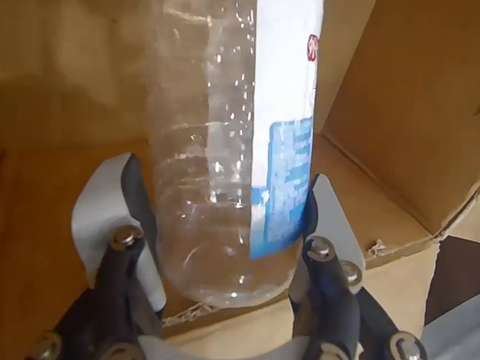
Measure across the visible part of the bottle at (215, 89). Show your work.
Actual span ≈ 5.5 cm
Opposite edges: (147, 89), (315, 89)
Apparent span = 315 - 147 = 168 px
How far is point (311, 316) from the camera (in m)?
0.074
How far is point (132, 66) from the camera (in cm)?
19.2
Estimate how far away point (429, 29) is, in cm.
20.2
